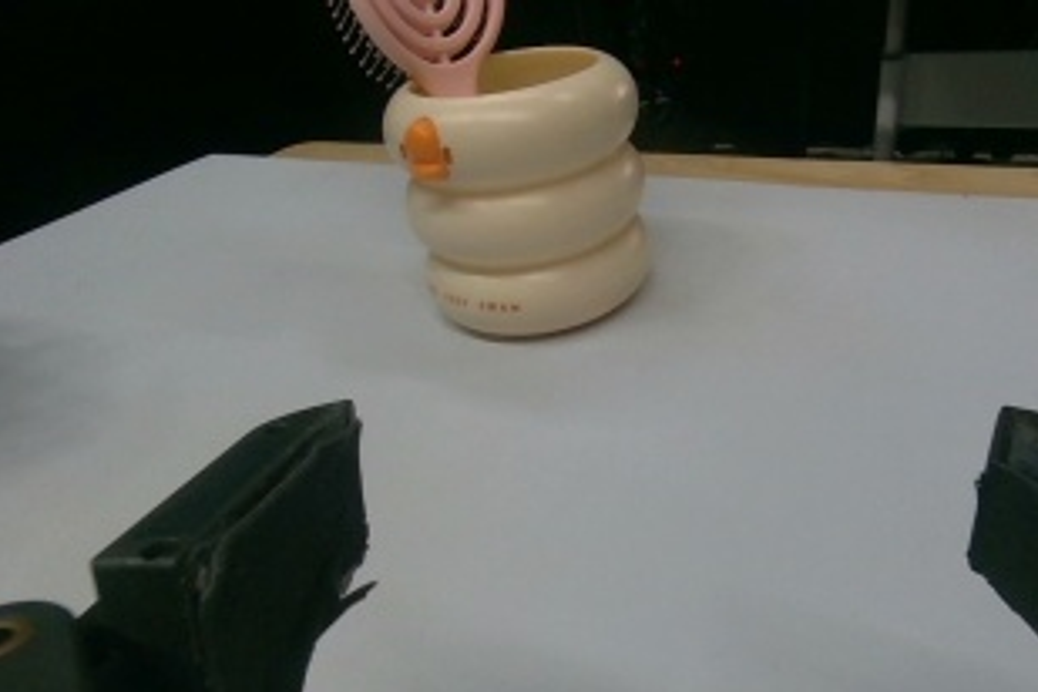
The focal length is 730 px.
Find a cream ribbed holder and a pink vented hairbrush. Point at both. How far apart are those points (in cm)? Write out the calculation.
Cream ribbed holder: at (519, 156), depth ≈ 26.2 cm
Pink vented hairbrush: at (418, 38), depth ≈ 26.3 cm
Gap in the image plane ≈ 5.7 cm
Depth gap = 26.3 - 26.2 = 0.1 cm
Distance = √(gap in the image plane² + depth gap²) = √(5.7² + 0.1²) = 5.7 cm
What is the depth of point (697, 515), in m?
0.22
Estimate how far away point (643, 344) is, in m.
0.30
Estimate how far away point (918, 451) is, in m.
0.23
